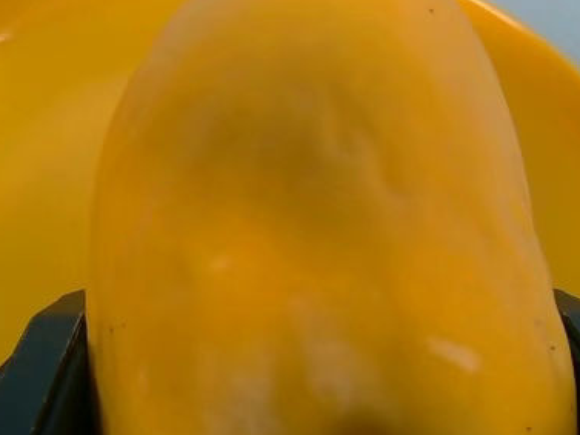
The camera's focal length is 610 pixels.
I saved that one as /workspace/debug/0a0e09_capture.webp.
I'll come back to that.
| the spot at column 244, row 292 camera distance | 2.4 inches |
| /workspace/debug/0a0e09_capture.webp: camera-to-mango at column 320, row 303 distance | 2.4 inches |
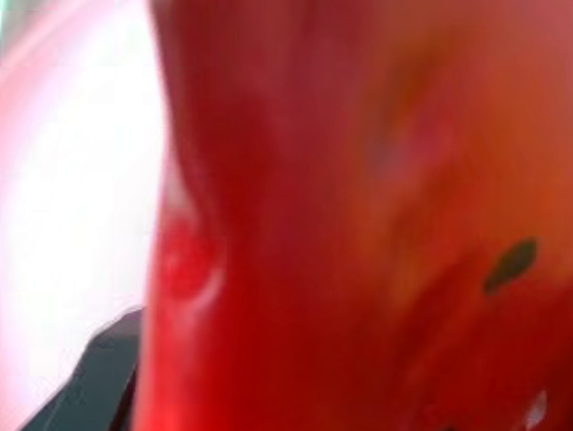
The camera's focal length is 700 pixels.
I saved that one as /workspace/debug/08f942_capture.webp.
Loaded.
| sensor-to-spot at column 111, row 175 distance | 7.8 inches |
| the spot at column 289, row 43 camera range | 2.6 inches |
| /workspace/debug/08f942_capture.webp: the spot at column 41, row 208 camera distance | 7.8 inches |
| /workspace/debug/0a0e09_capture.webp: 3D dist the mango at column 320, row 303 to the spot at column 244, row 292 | 0.3 inches |
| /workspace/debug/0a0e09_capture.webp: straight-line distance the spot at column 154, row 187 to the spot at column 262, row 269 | 0.6 inches |
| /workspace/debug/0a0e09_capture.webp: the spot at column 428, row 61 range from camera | 2.9 inches |
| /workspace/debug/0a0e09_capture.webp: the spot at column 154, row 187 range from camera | 2.6 inches |
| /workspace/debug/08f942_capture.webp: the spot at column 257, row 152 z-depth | 2.6 inches |
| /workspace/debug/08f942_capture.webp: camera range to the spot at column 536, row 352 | 2.8 inches |
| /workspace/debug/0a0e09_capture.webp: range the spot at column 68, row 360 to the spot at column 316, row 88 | 1.6 inches |
